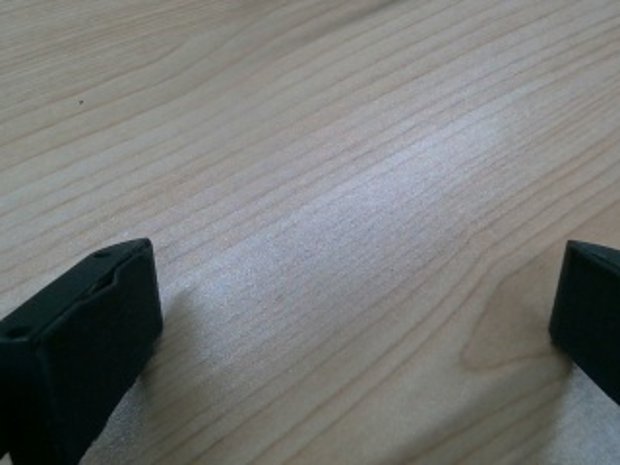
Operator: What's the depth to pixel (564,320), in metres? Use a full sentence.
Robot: Pixel (564,320) is at a depth of 0.085 metres.
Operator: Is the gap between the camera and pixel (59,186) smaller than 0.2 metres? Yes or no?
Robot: Yes
